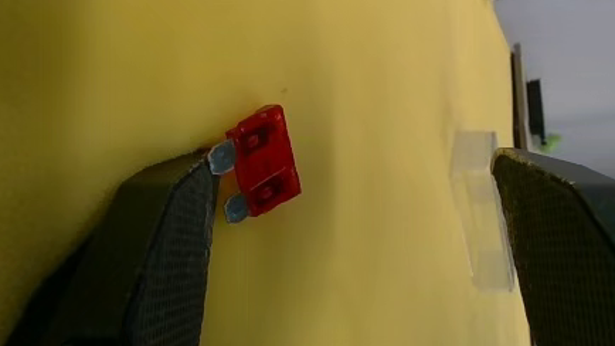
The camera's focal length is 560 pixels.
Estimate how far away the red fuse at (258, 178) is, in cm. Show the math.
Physical span ≈ 1.9 cm
Endpoints: (240, 121), (269, 210)
Span in pixels = √((269 − 240)² + (210 − 121)²) = 94 px
Distance = focal length × physical span / span in pixels = 560 × 1.9 / 94 = 11.3 cm
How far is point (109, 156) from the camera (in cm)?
8.1
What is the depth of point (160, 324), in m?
0.069
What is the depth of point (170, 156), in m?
0.094
